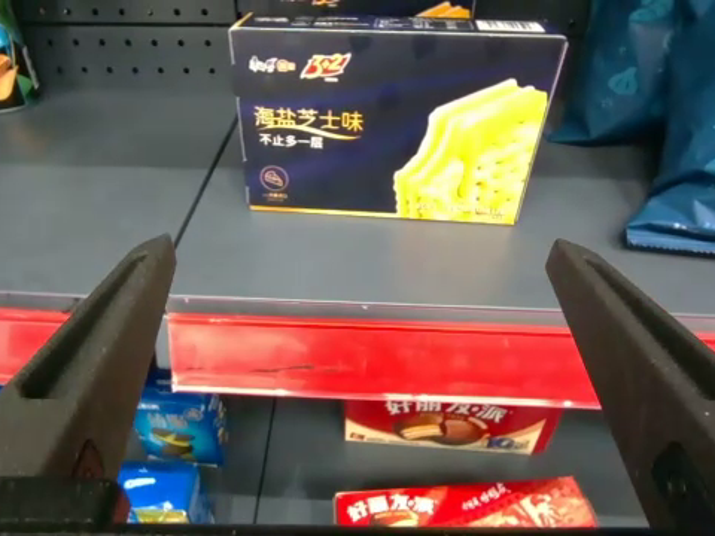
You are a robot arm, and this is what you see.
How far off is the dark navy cardboard biscuit box located at (399,121) from whoever took this picture? Roughly is fine. Spell it out. twenty-nine centimetres
How far off is the spot at (364,297) from whoever took this picture? Roughly is fine. Spell it out. twenty-six centimetres
How far off is the spot at (221,282) from whoever took this picture? Roughly is fine. Spell it out. twenty-six centimetres
How far off is the spot at (219,274) from whoever took this picture? Roughly is fine. Spell it out. twenty-six centimetres
How far off is the spot at (185,151) from whoever took this picture? Roughly is fine. Spell it out. thirty-eight centimetres
How far off is the spot at (23,118) from whoever took this picture? Roughly is fine. Spell it out. forty-one centimetres
how far is the spot at (219,274) from the dark navy cardboard biscuit box located at (399,121) in real life
Roughly is fine. Spell it out. fourteen centimetres
